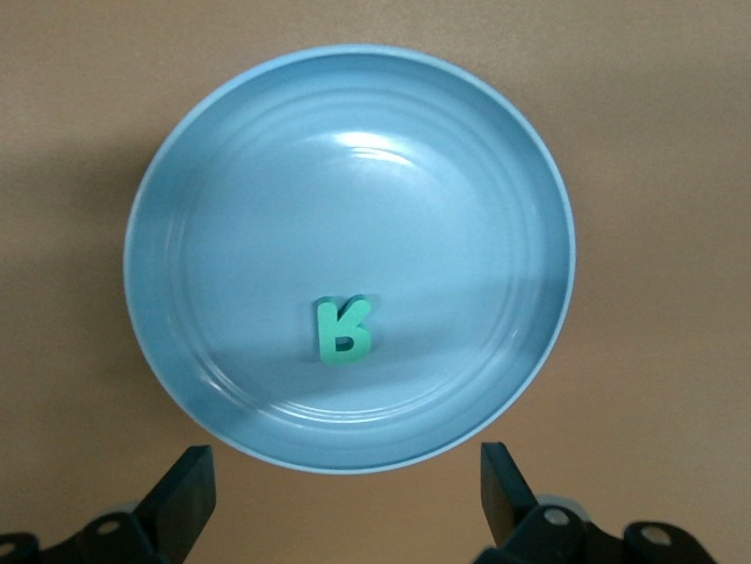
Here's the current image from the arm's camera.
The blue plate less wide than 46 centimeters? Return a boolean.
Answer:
True
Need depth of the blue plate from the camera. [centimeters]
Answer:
21.1 centimeters.
